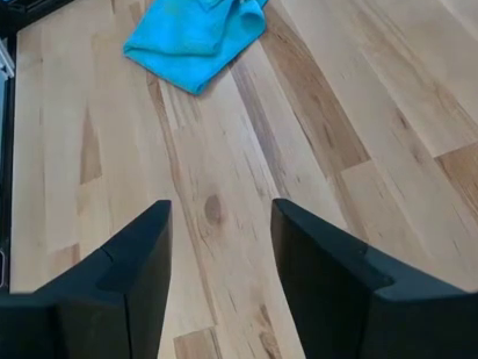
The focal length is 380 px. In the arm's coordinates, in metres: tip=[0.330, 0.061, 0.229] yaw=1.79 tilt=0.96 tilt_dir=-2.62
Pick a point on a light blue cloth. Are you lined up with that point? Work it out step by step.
Light blue cloth: at (207, 11)
Going straight down, the gripper lands at: (321, 317)
Error right in the picture ~ -0.079 m
Error up in the picture ~ 0.369 m
Picture right, in the arm's axes = (cos(yaw), sin(yaw)) = (cos(1.79), sin(1.79)) = (-0.217, 0.976)
Picture up, in the arm's axes = (-sin(yaw), cos(yaw)) = (-0.976, -0.217)
Move = error right * picture right + error up * picture up = -0.079 * (-0.217, 0.976) + 0.369 * (-0.976, -0.217) = (-0.343, -0.157) m
Target = tip + move = (0.330, 0.061) + (-0.343, -0.157) = (-0.013, -0.096) m
Distance to move = sqrt((-0.343)**2 + (-0.157)**2) = 0.377 m
Lined up (within 0.02 m)? 0.377 >= 0.02, so no
